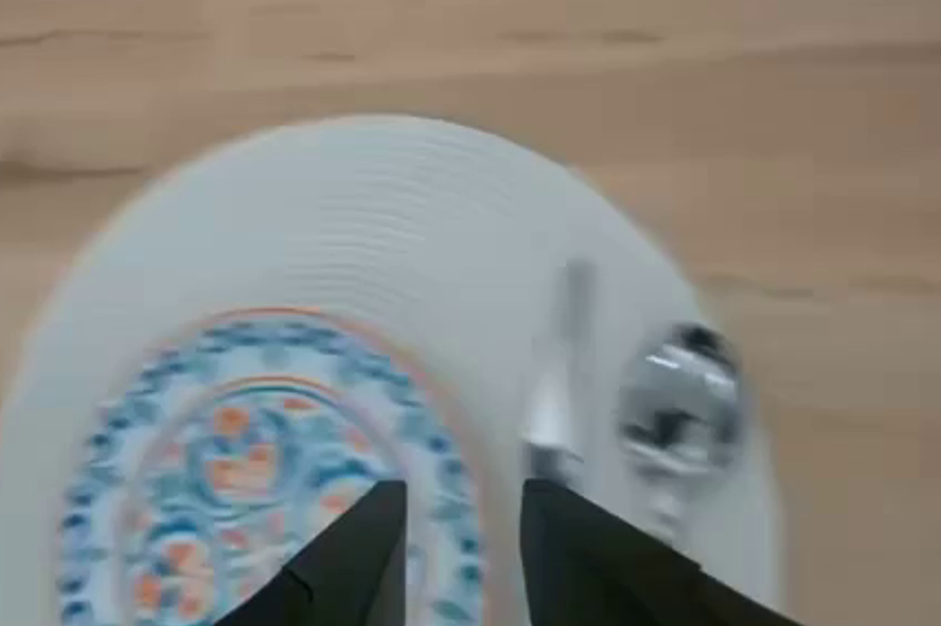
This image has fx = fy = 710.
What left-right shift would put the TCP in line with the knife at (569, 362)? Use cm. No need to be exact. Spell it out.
six centimetres to the right

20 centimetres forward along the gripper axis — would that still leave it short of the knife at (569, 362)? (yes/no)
no

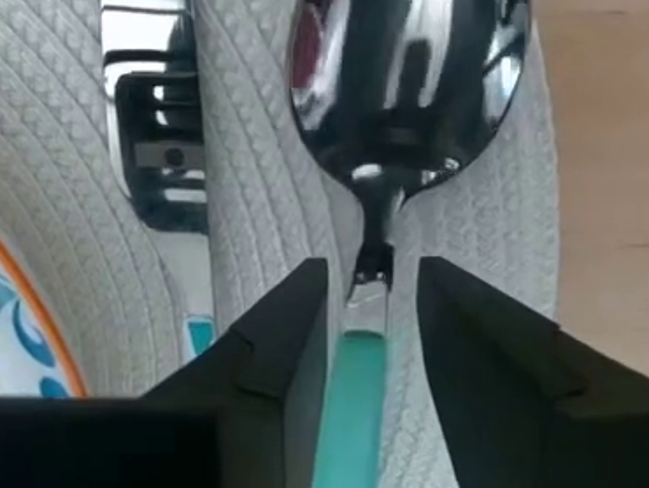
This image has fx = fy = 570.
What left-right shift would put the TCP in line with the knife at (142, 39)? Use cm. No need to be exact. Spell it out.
four centimetres to the left

